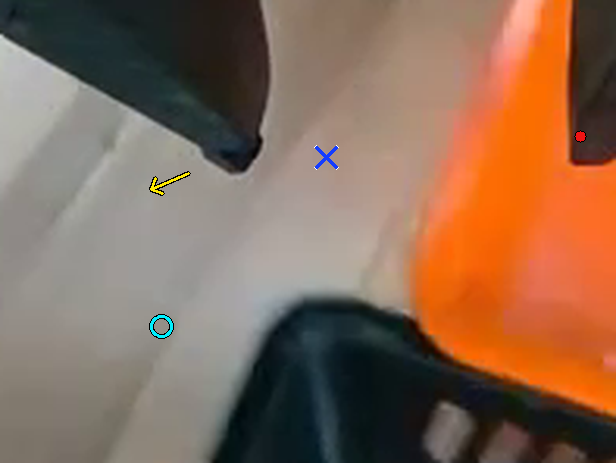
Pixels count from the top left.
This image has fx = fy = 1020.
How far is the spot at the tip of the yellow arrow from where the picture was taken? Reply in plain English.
0.170 metres.
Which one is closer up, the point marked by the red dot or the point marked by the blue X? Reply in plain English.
That's the point marked by the red dot.
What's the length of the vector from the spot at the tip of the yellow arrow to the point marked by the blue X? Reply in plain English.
About 0.029 metres.
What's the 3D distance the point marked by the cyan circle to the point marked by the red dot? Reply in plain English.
Around 0.085 metres.
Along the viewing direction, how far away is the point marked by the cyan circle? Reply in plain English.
About 0.159 metres from the camera.
